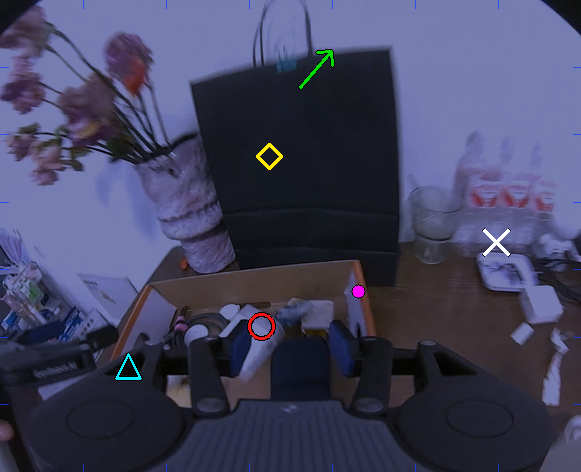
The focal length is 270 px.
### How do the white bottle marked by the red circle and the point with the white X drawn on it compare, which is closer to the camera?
The white bottle marked by the red circle.

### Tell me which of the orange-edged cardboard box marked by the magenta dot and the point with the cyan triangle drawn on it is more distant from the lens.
The orange-edged cardboard box marked by the magenta dot.

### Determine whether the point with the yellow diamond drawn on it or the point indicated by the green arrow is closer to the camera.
The point indicated by the green arrow.

